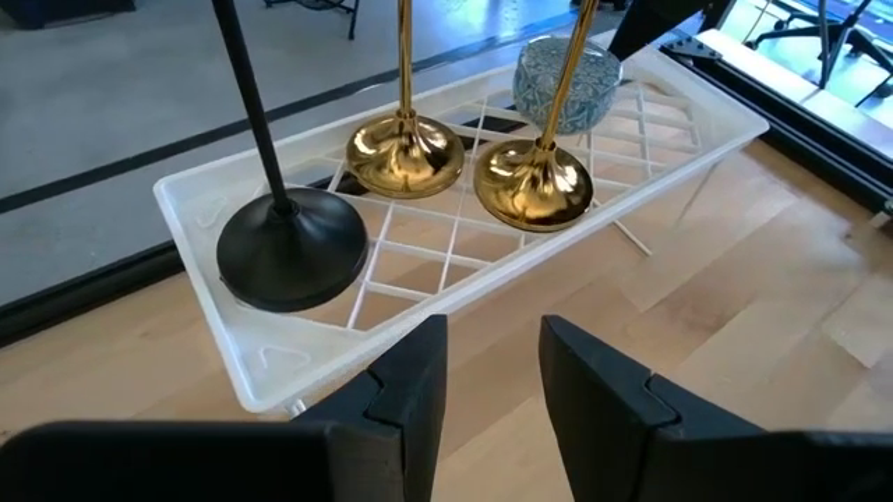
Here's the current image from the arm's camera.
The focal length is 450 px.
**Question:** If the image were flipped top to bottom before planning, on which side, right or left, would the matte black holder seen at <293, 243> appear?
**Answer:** left

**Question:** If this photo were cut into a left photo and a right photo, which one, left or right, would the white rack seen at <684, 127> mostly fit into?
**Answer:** right

